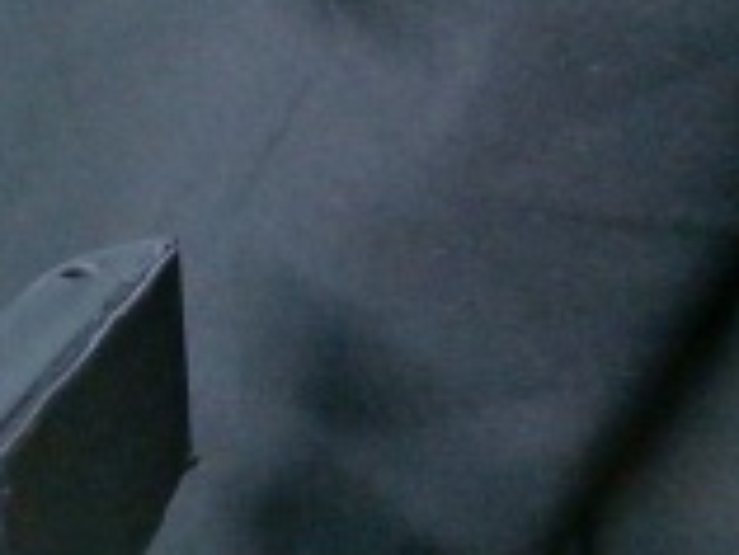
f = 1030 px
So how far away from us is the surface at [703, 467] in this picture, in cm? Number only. 10.4
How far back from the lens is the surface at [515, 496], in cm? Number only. 10.2
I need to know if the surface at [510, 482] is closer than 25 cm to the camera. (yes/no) Yes.
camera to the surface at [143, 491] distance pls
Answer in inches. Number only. 3.5
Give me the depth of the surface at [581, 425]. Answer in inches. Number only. 3.9
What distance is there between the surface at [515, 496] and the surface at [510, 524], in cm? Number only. 0.3
